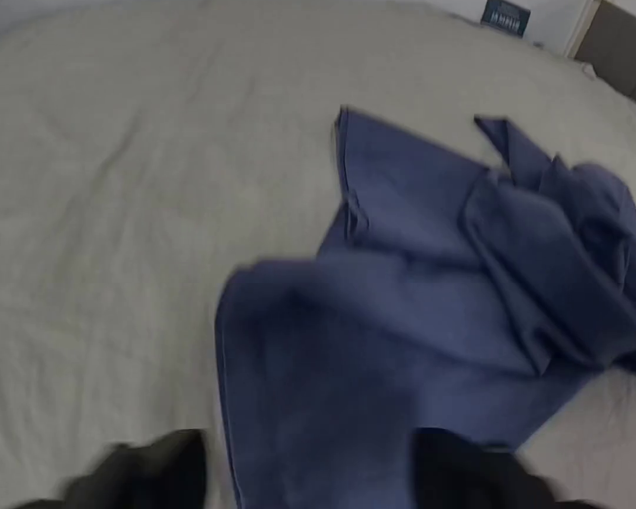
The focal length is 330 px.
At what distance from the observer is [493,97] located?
385 millimetres

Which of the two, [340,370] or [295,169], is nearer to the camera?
[340,370]

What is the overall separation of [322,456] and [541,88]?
0.659 m

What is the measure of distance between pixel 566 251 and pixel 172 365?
0.240 m

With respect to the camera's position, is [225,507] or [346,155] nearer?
[225,507]

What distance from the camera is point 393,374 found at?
0.526 ft

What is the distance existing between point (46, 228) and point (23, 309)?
0.210 ft

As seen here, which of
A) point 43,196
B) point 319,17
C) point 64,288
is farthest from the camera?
point 319,17

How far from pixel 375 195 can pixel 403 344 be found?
105 millimetres

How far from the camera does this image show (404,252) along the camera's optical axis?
7.69 inches

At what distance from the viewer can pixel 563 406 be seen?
0.524ft

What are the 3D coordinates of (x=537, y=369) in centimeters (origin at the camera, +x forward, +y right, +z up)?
(16.9, 13.6, -6.8)

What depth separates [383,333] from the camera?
0.170 meters

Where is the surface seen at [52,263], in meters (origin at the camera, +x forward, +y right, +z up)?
(0.171, -0.171, -0.002)

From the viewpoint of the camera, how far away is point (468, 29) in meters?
0.673

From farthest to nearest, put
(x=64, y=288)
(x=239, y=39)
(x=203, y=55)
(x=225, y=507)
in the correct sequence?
(x=239, y=39), (x=203, y=55), (x=64, y=288), (x=225, y=507)

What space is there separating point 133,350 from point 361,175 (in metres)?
0.188

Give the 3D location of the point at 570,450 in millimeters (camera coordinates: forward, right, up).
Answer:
(143, 159, -117)

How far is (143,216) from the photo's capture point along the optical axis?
0.660 ft

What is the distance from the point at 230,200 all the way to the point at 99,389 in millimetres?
142

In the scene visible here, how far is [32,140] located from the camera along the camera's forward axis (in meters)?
0.238

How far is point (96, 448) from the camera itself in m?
0.119
